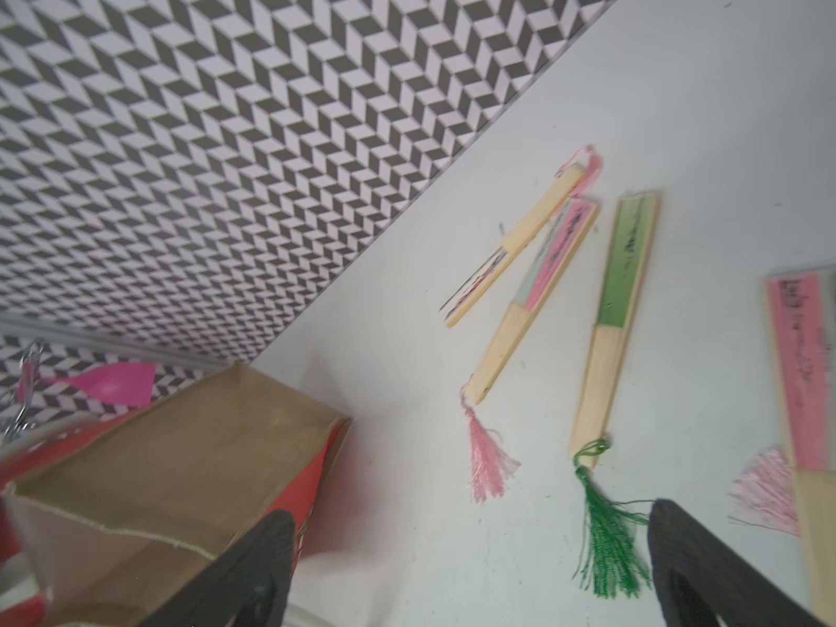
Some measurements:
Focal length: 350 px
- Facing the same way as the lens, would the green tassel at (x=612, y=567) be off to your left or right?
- Right.
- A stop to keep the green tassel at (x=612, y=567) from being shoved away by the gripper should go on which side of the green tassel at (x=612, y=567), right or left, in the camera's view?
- Right.
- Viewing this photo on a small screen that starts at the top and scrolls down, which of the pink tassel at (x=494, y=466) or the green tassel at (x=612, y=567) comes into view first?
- The pink tassel.
